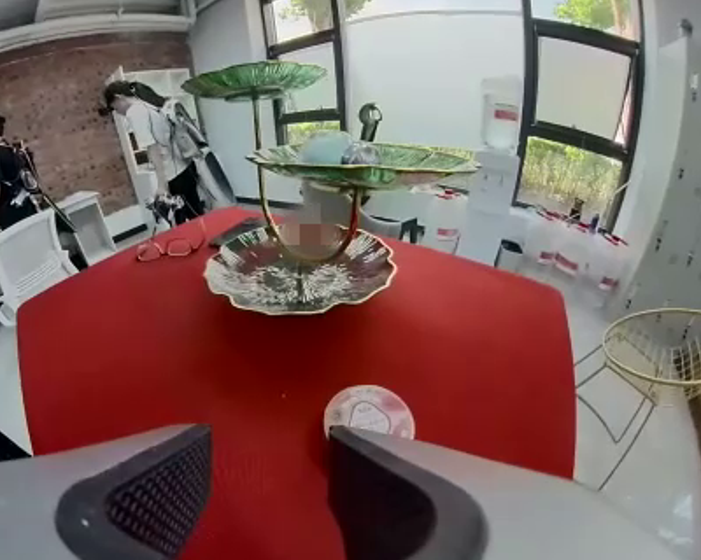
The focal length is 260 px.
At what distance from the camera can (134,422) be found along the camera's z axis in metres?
0.169

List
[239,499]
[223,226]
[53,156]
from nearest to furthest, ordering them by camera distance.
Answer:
[239,499], [223,226], [53,156]

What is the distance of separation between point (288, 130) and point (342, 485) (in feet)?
12.017

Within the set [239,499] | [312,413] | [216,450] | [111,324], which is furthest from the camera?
[111,324]

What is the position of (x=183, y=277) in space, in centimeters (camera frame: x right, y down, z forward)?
(-27.6, -0.8, 38.3)

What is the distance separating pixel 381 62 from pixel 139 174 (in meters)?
2.808

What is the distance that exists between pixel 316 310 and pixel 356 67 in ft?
9.944

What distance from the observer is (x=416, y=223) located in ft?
3.780

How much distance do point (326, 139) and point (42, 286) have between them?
180.0 centimetres

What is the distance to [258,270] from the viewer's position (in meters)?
0.371

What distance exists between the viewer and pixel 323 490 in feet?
0.521

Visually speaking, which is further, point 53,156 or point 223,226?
point 53,156

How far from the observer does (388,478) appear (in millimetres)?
66

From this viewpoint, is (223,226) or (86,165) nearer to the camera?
(223,226)

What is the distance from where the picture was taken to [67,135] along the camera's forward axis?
1596mm

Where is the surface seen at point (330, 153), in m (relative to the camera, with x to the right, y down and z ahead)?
(-0.013, -0.107, 0.216)

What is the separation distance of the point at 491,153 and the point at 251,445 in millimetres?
2116

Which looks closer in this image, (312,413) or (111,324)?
(312,413)

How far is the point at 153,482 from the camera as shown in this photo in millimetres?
49

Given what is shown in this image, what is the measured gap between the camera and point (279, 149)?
27.3 cm

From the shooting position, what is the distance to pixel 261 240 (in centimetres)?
41.4

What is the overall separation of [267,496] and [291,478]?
2.2cm

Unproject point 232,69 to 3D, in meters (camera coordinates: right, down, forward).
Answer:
(-0.097, -0.204, 0.198)
